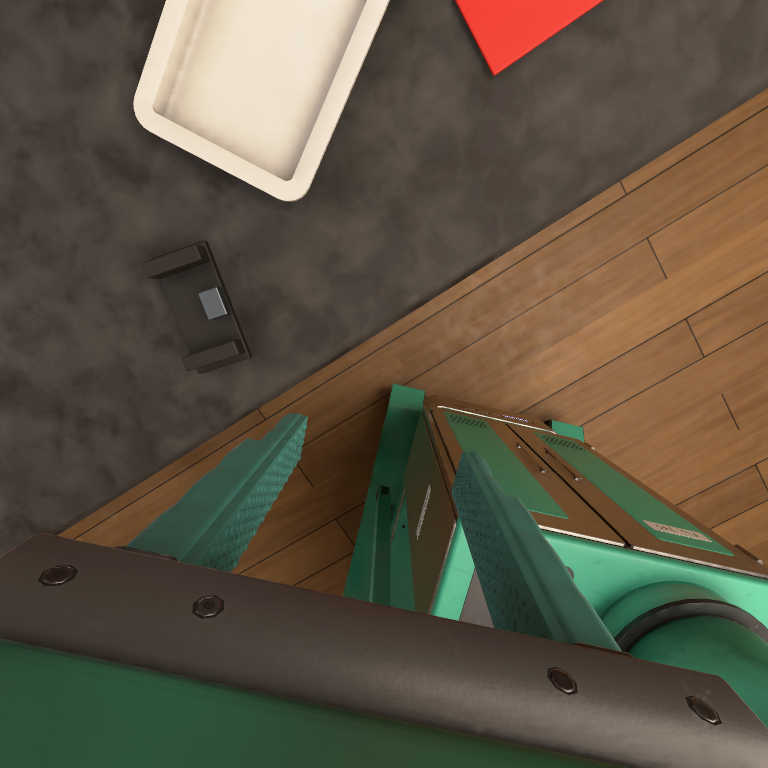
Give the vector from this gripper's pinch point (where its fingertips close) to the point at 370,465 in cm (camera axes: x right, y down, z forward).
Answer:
(-4.0, 21.8, 102.8)

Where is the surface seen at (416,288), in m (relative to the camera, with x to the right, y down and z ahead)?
(0.035, -0.103, 0.426)

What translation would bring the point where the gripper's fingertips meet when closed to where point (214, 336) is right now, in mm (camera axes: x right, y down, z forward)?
(-183, -88, 225)

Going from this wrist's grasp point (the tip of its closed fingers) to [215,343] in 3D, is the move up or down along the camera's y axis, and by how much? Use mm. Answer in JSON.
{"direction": "up", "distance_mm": 81}

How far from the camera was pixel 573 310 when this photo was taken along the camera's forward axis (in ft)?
3.71

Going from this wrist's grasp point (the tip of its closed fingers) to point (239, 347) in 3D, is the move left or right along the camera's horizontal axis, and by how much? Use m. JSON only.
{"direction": "left", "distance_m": 0.151}

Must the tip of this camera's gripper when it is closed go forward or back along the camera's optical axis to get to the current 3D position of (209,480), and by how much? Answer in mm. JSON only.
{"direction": "back", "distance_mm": 85}

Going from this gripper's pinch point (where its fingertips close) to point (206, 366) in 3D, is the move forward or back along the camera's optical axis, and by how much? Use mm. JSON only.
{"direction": "forward", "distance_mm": 231}

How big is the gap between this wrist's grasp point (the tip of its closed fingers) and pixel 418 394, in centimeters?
87.3

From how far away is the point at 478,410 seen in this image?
1020mm

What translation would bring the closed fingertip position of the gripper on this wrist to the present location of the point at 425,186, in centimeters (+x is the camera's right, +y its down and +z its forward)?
(4.4, -23.9, 20.0)

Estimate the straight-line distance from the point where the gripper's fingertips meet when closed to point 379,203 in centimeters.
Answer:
30.3

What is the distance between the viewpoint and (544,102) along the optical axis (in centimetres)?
38.9

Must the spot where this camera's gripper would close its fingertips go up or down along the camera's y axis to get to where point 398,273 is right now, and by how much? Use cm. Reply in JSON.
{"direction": "up", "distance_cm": 15.5}

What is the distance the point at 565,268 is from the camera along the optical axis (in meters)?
1.11

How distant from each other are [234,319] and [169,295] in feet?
0.24

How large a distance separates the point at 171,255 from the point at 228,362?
0.391 feet

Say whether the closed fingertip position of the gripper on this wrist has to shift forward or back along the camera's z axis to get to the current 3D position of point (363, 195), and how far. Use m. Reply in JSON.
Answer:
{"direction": "forward", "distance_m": 0.203}

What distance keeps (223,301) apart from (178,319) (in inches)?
2.35

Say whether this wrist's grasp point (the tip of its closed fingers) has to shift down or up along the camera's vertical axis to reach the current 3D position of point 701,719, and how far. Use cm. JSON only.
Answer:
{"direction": "down", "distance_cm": 1.7}
